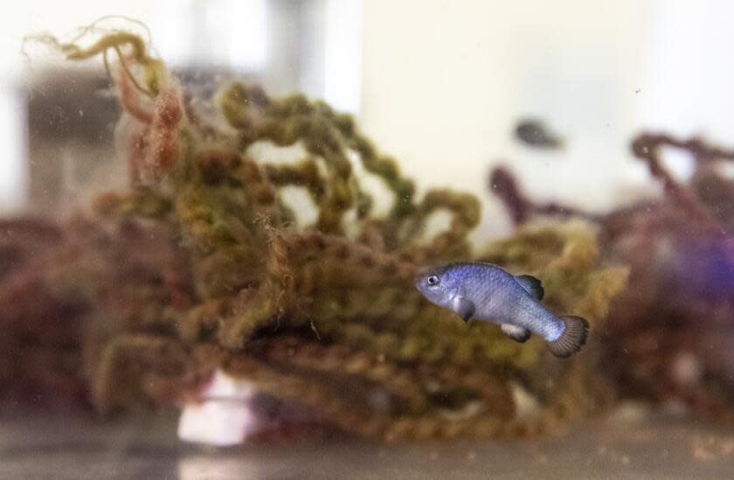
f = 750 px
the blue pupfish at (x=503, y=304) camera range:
4.2 in
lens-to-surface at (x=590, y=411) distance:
5.5 in
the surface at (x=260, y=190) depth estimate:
4.9 in
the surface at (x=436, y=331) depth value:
5.1 in
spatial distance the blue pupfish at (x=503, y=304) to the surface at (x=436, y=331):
1.0 in
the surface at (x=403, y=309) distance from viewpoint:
5.1 in
